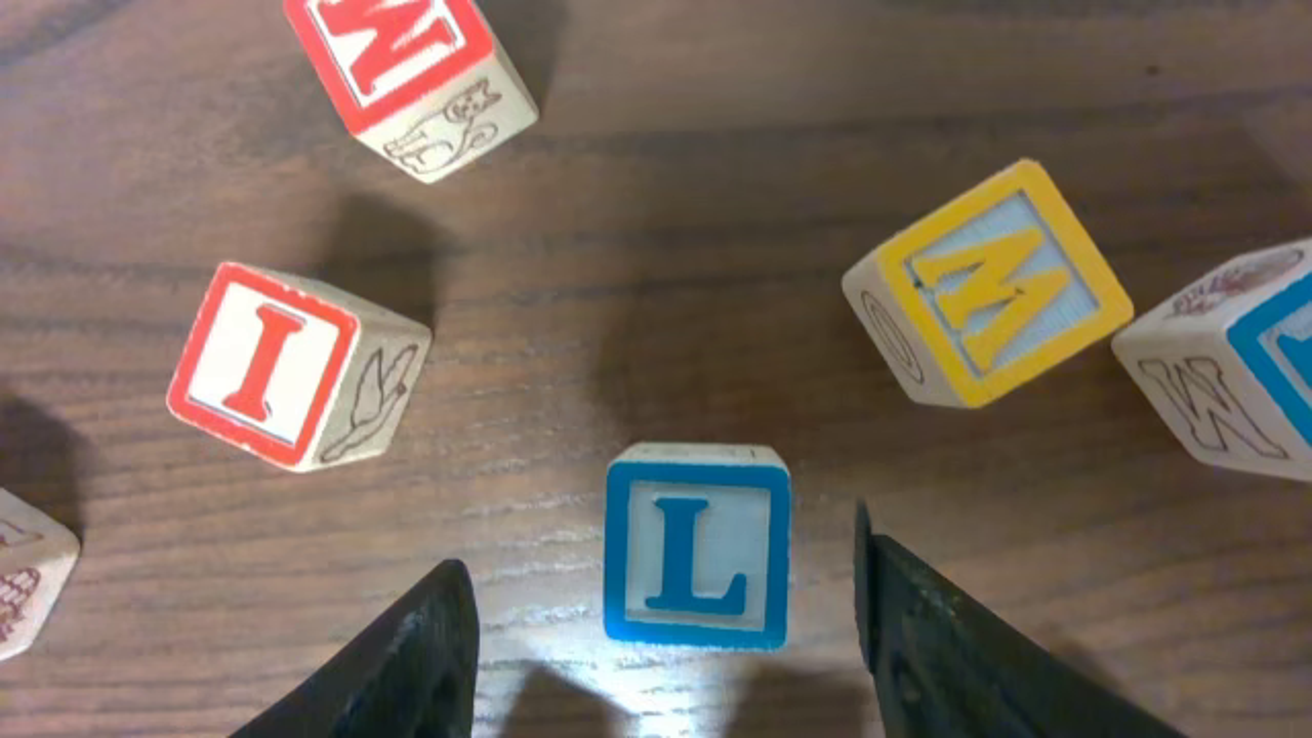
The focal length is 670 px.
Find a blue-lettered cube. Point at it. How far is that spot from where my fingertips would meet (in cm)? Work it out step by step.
Where the fingertips would meet: at (647, 609), depth ≈ 9.5 cm
Blue-lettered cube: at (1214, 355), depth ≈ 10.4 cm
Ahead = object depth − fingertip depth = 10.4 − 9.5 = 0.9 cm
Right of the fingertips ≈ 9.0 cm
Down from the fingertips ≈ -3.6 cm
Distance = √(ahead² + right² + down²) = √(0.9² + 9.0² + (-3.6)²) = 9.7 cm
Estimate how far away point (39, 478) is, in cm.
15.2
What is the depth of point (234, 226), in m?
0.150
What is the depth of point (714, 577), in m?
0.106
